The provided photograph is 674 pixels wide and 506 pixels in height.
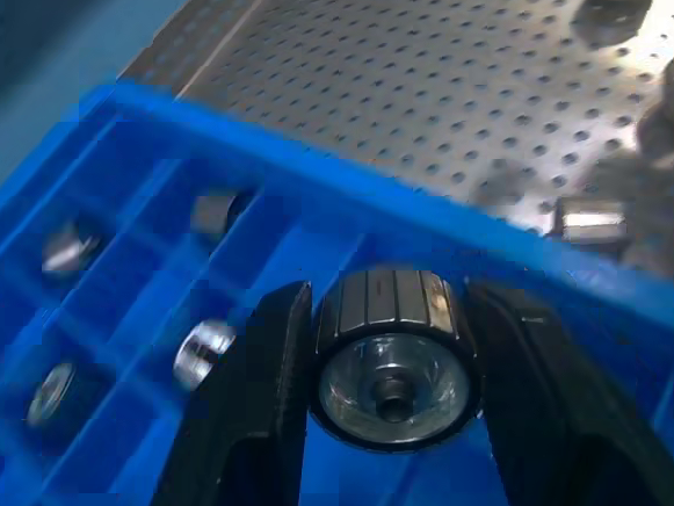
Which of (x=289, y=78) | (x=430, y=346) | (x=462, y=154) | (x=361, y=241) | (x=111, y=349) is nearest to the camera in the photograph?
(x=430, y=346)

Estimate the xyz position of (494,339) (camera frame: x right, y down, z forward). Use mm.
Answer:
(31, 17, 88)

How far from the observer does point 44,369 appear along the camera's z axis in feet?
0.70

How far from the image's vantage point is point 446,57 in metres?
0.28

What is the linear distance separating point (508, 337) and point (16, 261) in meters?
0.25

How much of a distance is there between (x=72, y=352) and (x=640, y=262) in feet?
0.85

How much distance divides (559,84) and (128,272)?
9.81 inches

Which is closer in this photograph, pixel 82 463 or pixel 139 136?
pixel 82 463

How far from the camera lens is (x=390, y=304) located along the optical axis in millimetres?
90

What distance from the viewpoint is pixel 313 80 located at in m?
0.30

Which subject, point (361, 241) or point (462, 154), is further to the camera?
point (462, 154)

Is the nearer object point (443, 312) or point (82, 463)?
point (443, 312)

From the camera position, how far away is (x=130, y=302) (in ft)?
0.74

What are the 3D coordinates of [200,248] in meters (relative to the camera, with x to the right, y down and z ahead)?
(-0.070, -0.002, 0.232)

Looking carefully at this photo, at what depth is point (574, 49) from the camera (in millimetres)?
252

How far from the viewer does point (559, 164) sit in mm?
223

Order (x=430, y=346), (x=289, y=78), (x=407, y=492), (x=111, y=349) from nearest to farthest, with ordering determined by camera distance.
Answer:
(x=430, y=346), (x=407, y=492), (x=111, y=349), (x=289, y=78)

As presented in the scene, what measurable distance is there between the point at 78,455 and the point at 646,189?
27.3 centimetres

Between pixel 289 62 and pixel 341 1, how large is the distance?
2.50 inches

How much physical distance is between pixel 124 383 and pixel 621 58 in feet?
0.97

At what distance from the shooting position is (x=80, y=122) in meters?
0.25

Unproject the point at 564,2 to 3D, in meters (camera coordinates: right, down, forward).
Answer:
(0.136, -0.150, 0.268)

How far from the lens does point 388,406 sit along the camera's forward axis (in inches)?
3.59
